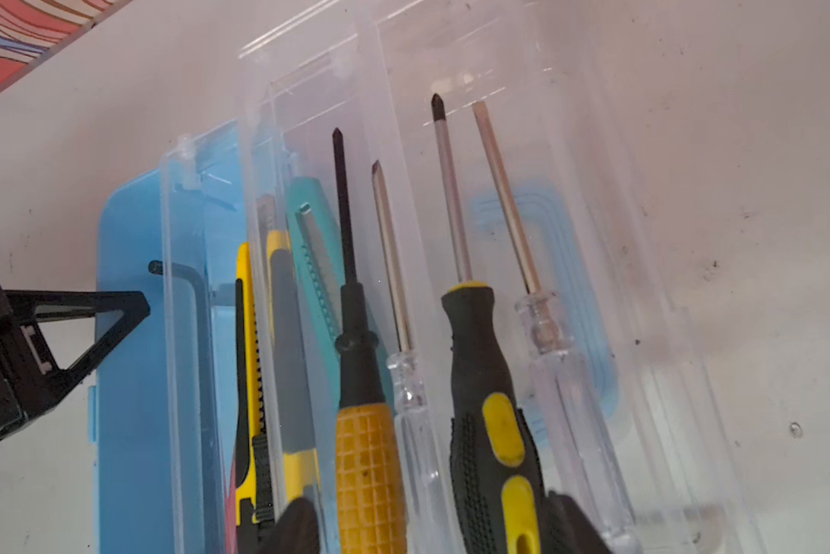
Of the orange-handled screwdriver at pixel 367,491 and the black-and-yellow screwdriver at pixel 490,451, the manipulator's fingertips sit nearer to the black-and-yellow screwdriver.
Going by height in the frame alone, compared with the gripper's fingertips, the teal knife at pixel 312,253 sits higher.
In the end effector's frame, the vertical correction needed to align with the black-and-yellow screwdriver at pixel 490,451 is 1.0 inches down.
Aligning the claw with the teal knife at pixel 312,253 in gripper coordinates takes 2.0 inches to the left and 1.2 inches down.
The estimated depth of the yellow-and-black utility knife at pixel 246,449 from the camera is 9.4 inches.
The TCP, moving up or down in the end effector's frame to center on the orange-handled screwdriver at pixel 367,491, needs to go 2.2 inches down.
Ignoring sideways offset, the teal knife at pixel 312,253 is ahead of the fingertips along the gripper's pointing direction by 6.1 inches.
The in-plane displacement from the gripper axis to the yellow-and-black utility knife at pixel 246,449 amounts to 3.1 inches to the left and 4.1 inches down.
